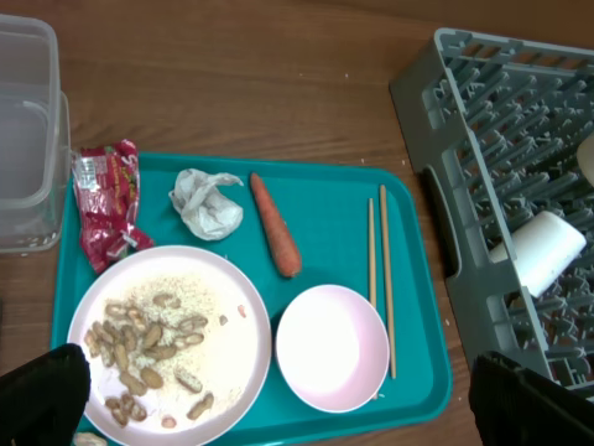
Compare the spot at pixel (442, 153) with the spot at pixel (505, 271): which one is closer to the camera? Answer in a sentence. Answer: Measured from the camera, the closer of the spot at pixel (442, 153) and the spot at pixel (505, 271) is the spot at pixel (505, 271).
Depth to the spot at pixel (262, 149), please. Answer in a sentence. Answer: By my estimate, the spot at pixel (262, 149) is 0.510 m from the camera.
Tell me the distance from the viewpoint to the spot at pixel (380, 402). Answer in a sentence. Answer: The z-distance from the camera to the spot at pixel (380, 402) is 0.441 m.
